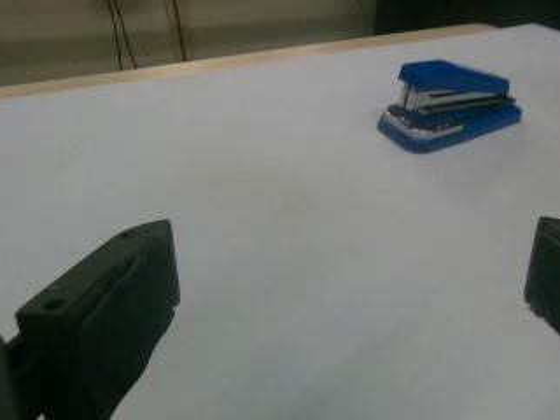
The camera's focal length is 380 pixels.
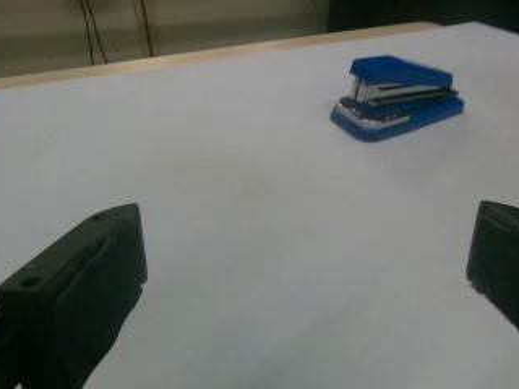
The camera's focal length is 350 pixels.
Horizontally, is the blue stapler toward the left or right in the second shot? right
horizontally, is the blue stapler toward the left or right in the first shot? right
